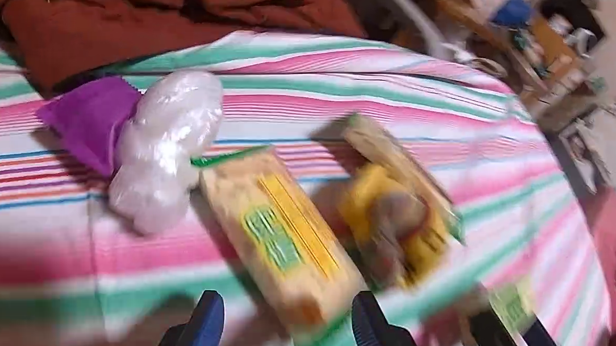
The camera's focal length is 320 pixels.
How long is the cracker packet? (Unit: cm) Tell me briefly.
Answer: From one end to the other, the cracker packet is roughly 9.7cm.
